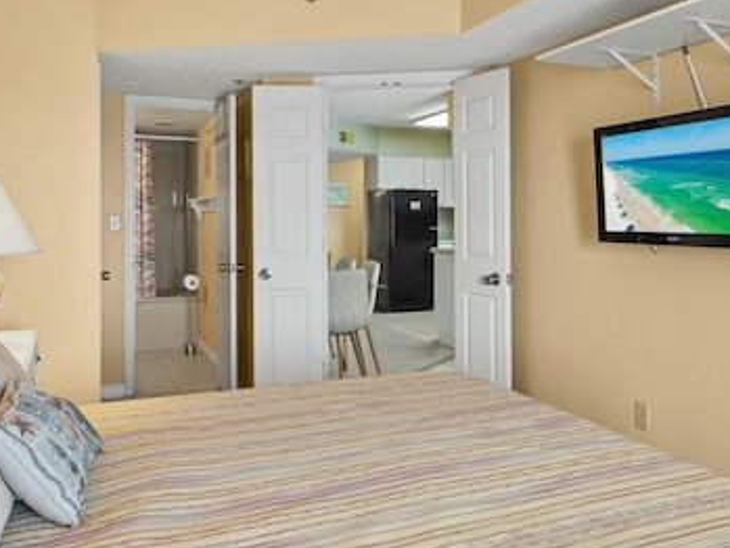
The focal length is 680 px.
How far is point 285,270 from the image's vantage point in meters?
4.12

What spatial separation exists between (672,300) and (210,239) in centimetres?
425

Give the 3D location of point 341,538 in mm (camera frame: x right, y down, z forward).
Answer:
(-42, 490, 1305)

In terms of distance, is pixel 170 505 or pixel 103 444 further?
pixel 103 444

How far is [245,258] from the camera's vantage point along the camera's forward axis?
4.41 m

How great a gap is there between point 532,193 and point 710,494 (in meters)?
2.51

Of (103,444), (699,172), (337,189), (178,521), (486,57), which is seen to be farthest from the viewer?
(337,189)

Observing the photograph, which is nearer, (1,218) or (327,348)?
(1,218)

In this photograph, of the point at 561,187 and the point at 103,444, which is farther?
the point at 561,187

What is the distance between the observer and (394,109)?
22.2 feet

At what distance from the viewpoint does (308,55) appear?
3610 millimetres

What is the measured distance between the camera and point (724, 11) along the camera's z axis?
7.27 ft

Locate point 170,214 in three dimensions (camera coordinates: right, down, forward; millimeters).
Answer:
(-2354, -738, 8205)

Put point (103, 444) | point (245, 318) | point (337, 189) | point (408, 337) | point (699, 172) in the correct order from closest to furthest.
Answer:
1. point (103, 444)
2. point (699, 172)
3. point (245, 318)
4. point (408, 337)
5. point (337, 189)

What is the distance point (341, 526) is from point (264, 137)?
3027 mm

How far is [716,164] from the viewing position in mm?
2370

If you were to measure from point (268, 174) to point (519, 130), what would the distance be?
1.50m

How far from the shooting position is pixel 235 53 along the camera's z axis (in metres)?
3.52

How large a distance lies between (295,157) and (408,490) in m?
2.86

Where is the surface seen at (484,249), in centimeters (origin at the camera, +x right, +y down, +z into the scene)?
(68, -14, 385)

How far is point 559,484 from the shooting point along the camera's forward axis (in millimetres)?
1542

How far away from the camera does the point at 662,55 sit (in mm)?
2836

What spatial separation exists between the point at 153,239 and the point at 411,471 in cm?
703
